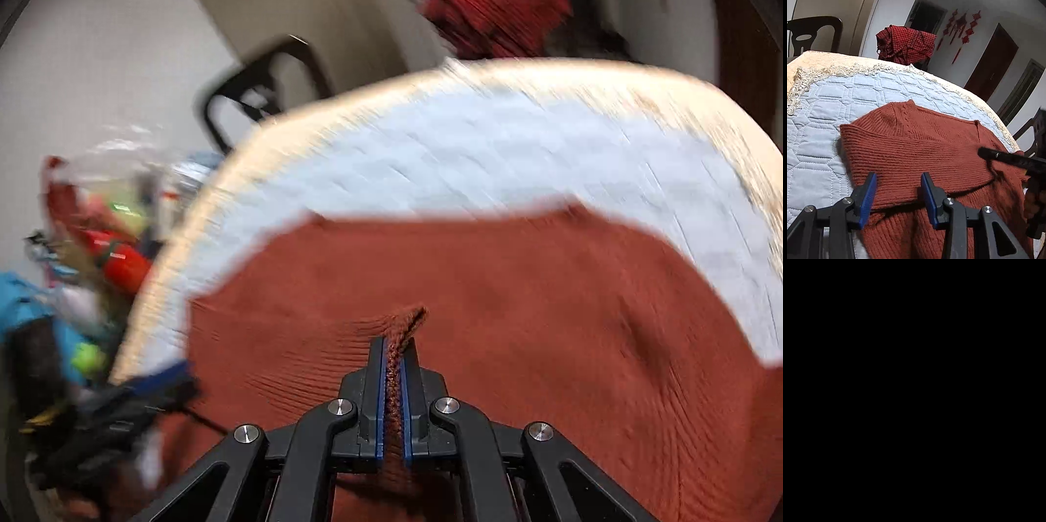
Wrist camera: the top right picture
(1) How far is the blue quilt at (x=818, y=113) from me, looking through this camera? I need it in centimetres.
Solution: 15.0 centimetres, roughly.
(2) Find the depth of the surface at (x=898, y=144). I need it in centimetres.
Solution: Depth: 16.5 centimetres.
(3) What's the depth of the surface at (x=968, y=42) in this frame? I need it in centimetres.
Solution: Close to 203.2 centimetres.
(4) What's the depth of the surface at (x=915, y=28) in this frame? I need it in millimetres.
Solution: It's roughly 2664 millimetres from the lens.
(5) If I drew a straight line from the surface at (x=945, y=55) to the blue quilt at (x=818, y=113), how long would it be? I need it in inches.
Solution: roughly 120.9 inches
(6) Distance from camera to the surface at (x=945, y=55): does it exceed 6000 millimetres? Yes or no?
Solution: No
